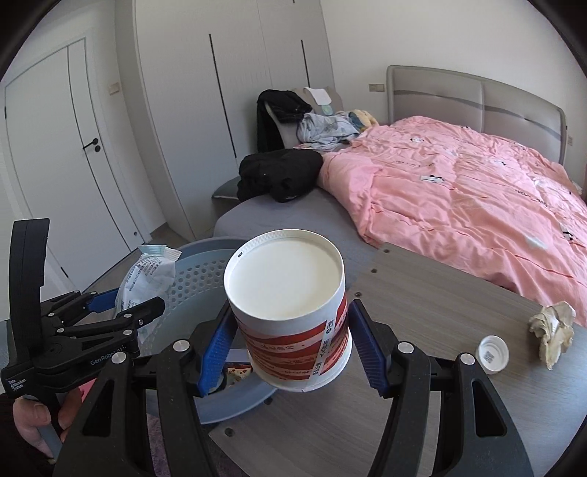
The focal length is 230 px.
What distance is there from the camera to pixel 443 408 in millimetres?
53

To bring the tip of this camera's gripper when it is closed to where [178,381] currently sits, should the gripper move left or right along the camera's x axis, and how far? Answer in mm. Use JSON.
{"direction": "left", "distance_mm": 37}

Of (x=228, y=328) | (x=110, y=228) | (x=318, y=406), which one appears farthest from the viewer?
(x=110, y=228)

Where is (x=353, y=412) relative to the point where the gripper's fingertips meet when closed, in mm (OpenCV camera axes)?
(47, 98, 11)

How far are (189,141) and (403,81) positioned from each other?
1884 mm

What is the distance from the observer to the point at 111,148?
1.159 metres

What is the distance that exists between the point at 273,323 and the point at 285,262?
3.0 centimetres

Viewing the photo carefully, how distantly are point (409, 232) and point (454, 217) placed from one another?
0.177 meters

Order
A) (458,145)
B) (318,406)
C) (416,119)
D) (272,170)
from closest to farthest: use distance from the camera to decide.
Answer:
(318,406)
(272,170)
(458,145)
(416,119)

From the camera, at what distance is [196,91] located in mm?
1063

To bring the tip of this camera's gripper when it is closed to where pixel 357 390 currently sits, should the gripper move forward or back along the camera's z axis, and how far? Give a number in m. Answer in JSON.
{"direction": "forward", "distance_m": 0.026}

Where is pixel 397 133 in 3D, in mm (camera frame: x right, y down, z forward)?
(693, -753, 1256)

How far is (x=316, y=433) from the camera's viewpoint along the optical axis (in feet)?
0.430

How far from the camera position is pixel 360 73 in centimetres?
180.7

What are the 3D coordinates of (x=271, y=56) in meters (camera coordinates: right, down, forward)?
(-0.185, -1.536, 1.341)

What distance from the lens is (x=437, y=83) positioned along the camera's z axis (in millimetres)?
1278

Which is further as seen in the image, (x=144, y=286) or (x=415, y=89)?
(x=415, y=89)

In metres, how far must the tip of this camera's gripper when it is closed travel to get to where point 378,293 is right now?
0.140

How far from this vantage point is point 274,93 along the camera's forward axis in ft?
4.241

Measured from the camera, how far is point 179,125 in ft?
3.567

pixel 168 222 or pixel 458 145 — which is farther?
pixel 168 222

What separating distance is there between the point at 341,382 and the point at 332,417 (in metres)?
0.034

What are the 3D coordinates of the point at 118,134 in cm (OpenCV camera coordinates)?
(-133.4, -84.1, 116.0)

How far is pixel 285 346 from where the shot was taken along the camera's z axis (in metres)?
0.089

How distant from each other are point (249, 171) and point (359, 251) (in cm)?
51.0

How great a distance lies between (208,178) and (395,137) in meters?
1.241

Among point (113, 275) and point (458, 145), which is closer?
point (458, 145)
